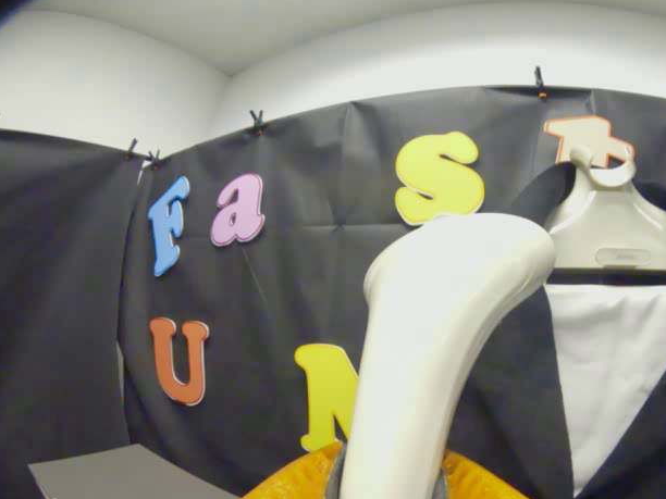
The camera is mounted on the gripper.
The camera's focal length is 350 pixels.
Of the white shirt panel seen at (620, 377) and the garment steamer seen at (426, 388), nearest the camera position is the garment steamer.
The spot at (182, 120) is at a depth of sixty-six inches.
Looking through the camera, the spot at (633, 273) is about eight inches away.
As far as I can tell, the spot at (557, 378) is seven inches from the camera.
Of the spot at (592, 401) and the spot at (572, 220), the lower depth value goes to the spot at (592, 401).
Measured from the camera, the spot at (261, 297) is thirty-four inches away.
Taking depth into account, the white shirt panel seen at (620, 377) and the garment steamer seen at (426, 388) are eight inches apart.
